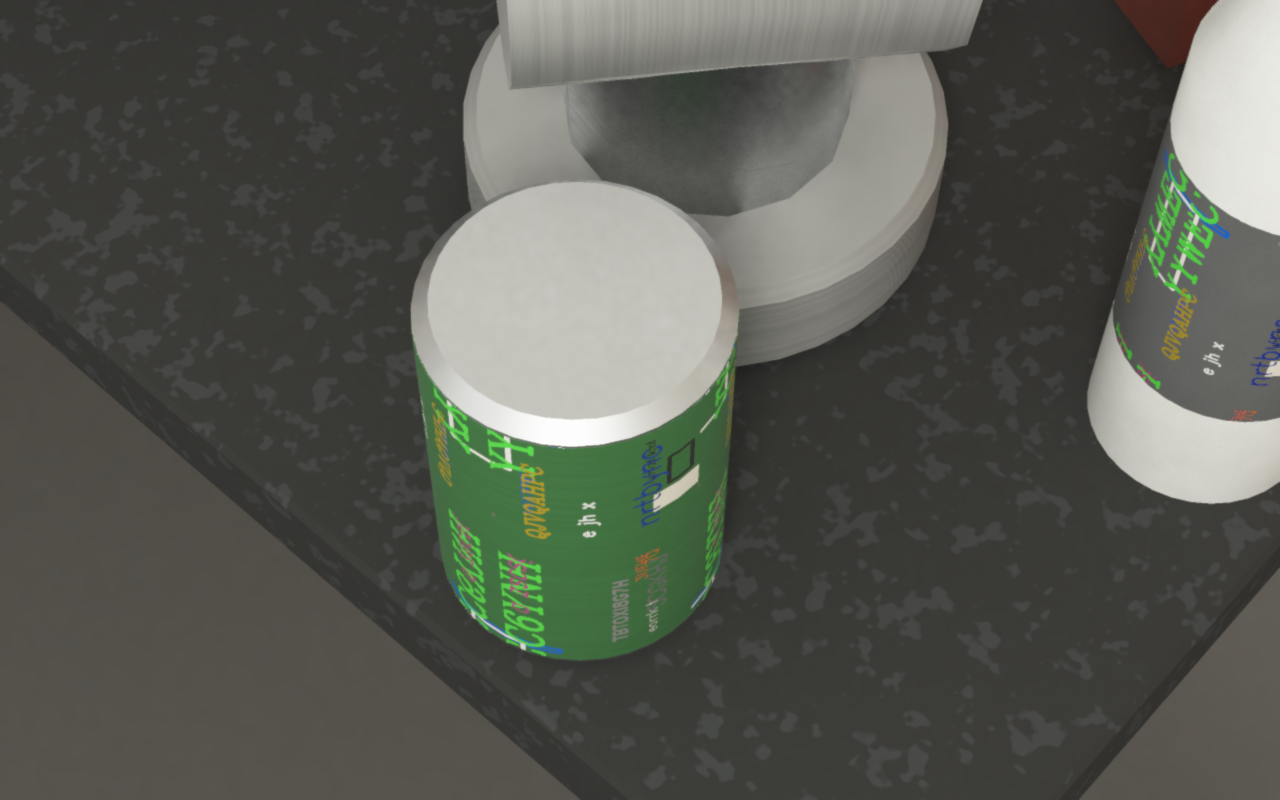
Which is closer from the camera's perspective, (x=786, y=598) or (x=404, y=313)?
(x=786, y=598)

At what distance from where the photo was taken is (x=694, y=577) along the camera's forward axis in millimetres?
571

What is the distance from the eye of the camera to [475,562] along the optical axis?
0.557 meters

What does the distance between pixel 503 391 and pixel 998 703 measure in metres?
0.165

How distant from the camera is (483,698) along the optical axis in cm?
59.6

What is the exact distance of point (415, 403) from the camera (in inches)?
24.72

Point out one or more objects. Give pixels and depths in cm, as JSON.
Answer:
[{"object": "can", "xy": [577, 414], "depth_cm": 49.5}]

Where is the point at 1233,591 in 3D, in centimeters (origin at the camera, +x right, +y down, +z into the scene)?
(15.5, 5.0, 59.8)

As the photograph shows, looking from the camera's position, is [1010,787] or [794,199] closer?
[1010,787]

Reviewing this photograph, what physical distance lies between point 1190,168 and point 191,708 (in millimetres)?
1121

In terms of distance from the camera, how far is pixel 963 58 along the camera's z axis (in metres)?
0.699

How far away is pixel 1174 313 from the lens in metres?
0.558

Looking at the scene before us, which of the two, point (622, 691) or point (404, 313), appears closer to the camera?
point (622, 691)

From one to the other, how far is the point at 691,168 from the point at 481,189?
0.063m

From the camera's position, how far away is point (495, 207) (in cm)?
52.6

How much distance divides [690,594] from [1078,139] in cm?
20.2

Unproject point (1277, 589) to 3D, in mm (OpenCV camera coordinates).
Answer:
(441, 131, 1583)

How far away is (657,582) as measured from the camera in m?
0.557
